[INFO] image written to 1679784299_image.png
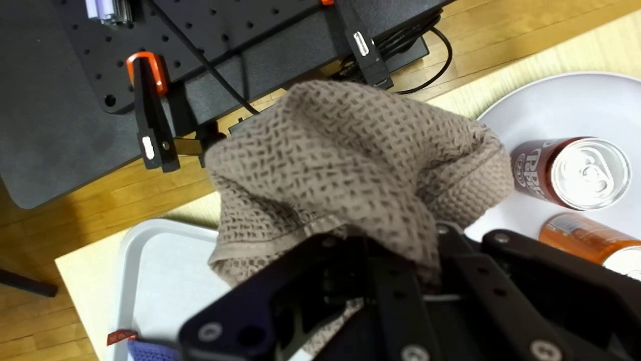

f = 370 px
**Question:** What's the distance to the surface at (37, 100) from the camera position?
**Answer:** 37.4 centimetres

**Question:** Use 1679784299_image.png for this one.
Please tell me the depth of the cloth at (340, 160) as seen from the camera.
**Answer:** 12.6 centimetres

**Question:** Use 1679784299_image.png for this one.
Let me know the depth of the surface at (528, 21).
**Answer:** 101.9 centimetres

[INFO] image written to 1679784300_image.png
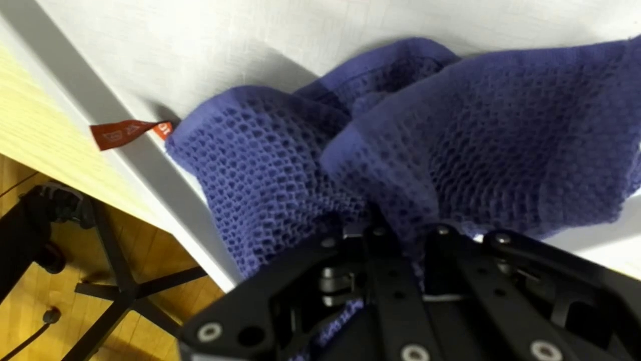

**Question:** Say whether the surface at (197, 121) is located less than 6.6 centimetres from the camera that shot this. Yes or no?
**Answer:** no

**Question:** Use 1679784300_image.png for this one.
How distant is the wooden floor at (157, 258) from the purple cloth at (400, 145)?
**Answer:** 141.5 centimetres

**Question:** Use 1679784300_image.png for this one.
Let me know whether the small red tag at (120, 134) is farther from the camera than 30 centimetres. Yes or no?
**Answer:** no

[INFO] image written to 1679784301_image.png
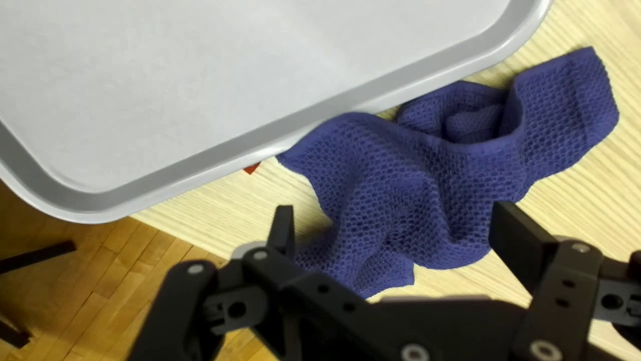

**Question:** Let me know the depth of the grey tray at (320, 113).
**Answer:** 26.8 centimetres

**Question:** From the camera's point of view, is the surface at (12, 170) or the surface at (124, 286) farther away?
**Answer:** the surface at (124, 286)

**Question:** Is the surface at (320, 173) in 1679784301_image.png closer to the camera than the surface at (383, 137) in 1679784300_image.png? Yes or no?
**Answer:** no

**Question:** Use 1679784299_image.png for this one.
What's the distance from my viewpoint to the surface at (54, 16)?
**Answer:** 36.3 centimetres

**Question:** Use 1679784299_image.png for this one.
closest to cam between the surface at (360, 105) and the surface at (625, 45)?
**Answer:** the surface at (360, 105)

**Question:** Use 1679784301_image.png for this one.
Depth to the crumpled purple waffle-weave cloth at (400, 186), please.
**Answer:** 25.6 centimetres

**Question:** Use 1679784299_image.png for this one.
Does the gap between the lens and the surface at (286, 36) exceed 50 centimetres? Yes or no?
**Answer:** no

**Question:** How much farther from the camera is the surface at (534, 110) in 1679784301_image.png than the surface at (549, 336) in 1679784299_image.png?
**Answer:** 20.0 centimetres

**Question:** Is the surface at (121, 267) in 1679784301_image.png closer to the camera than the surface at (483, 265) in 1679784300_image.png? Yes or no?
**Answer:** no

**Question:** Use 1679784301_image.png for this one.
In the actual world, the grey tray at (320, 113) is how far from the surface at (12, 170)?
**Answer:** 23.3 centimetres

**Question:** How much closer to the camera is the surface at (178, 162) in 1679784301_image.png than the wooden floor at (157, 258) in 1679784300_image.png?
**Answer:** 106.4 centimetres

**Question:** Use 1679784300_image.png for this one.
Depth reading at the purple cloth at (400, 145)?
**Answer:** 13.2 centimetres

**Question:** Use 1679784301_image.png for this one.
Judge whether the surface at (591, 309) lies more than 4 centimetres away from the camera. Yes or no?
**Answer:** yes

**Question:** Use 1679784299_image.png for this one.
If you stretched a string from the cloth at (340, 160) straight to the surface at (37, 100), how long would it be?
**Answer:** 39.5 centimetres

